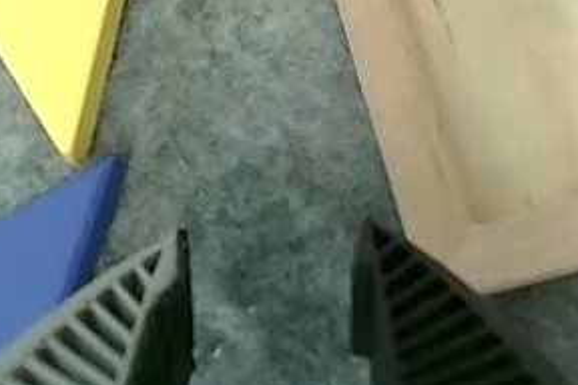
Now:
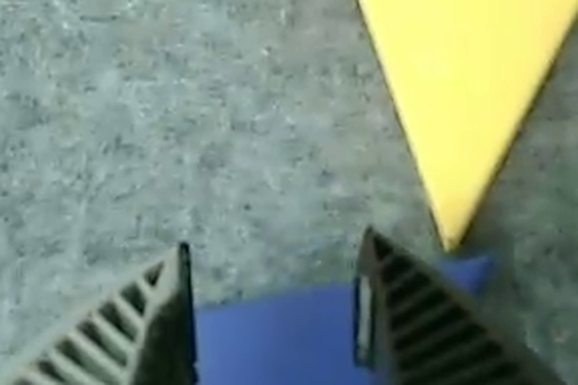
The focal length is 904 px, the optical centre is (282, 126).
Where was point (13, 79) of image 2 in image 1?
out of view
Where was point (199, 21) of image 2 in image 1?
out of view
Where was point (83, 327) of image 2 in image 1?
on the gripper
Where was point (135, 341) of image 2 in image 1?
on the gripper
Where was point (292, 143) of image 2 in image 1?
out of view
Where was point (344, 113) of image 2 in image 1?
out of view
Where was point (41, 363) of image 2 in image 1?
on the gripper
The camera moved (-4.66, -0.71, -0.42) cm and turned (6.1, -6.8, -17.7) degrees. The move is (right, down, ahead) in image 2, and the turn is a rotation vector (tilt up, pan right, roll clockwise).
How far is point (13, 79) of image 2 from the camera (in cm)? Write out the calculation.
Match in image 1: out of view, so can't triangulate
Depth by eye ≈ 18.0 cm
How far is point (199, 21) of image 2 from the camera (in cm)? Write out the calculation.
Match in image 1: out of view, so can't triangulate
Depth by eye ≈ 17.8 cm
